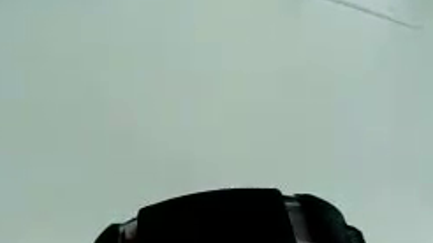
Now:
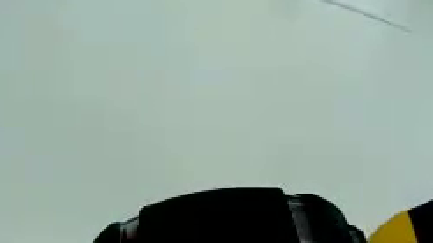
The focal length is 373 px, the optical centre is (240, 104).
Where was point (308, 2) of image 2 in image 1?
[314, 1]
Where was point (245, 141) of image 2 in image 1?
[248, 141]
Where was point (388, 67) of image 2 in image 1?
[394, 65]
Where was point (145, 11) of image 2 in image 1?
[148, 13]
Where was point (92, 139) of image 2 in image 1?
[95, 141]
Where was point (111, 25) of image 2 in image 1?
[115, 28]
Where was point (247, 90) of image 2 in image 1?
[250, 90]
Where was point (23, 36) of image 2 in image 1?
[27, 40]
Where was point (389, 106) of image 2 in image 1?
[395, 104]
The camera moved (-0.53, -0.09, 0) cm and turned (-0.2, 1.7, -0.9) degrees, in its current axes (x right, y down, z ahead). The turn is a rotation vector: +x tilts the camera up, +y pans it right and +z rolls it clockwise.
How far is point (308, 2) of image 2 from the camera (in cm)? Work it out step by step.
In image 1: (314, 1)
Lens distortion: small
With the camera's turn undone = (314, 1) rotated by (0.2, -1.7, 0.9) degrees = (304, 1)
Parallax in x = 304 − 308 = -4 px, too small to triangulate
Depth ≈ 45.2 cm
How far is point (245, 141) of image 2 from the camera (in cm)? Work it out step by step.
In image 1: (248, 141)
Lens distortion: small
With the camera's turn undone = (248, 141) rotated by (0.2, -1.7, 0.9) degrees = (236, 140)
Parallax in x = 236 − 245 = -9 px, too small to triangulate
Depth ≈ 22.9 cm
